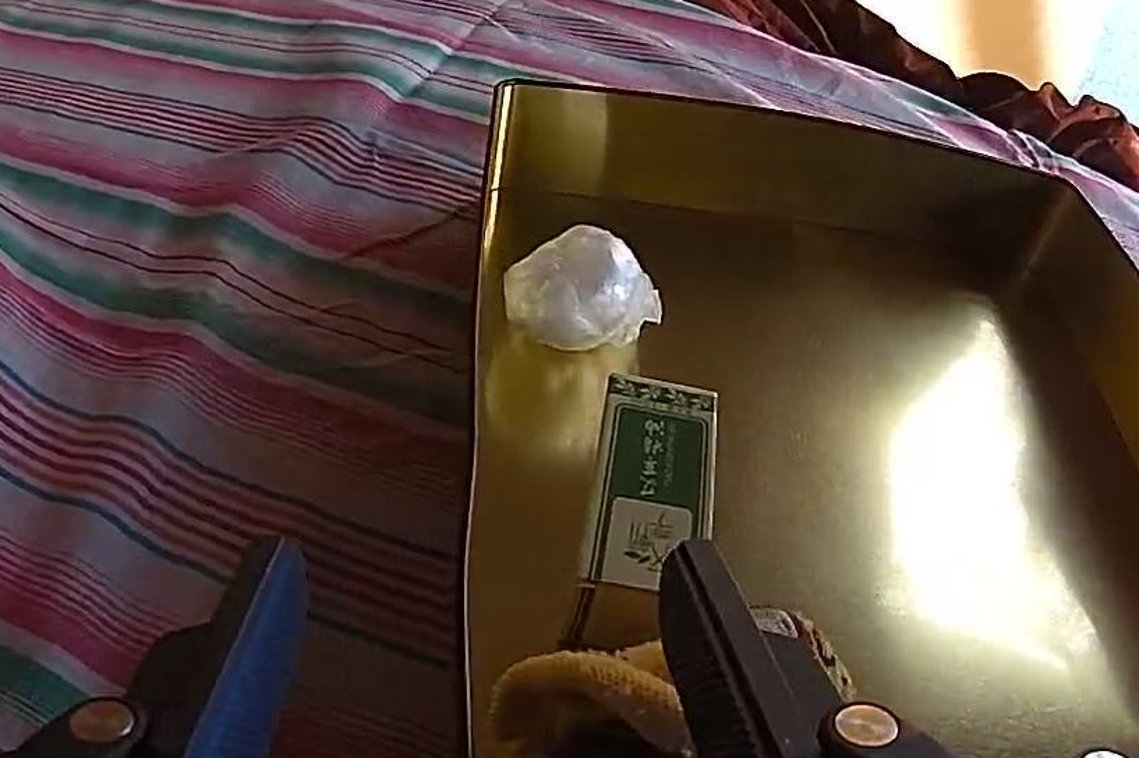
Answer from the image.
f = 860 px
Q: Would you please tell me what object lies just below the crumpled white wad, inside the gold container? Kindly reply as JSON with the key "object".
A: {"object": "small green and white box"}
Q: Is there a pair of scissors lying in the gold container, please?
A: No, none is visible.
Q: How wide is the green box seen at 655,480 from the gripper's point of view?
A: 2.9 centimetres
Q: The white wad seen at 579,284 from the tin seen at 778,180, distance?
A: 14.4 centimetres
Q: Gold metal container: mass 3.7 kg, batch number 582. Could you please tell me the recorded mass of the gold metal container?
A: The recorded mass of the gold metal container is 3.7 kg.
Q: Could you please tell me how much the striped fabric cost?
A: I'm afraid the photo can't show what the striped fabric cost.
